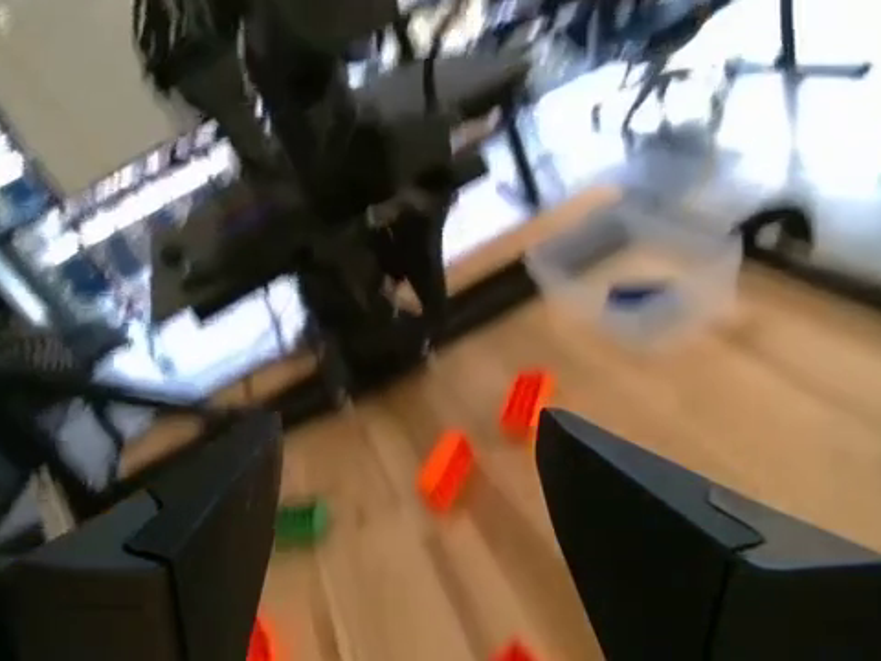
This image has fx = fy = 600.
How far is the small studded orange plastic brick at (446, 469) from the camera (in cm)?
52.7
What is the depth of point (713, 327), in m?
0.55
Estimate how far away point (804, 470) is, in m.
0.40
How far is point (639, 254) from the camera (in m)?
0.69
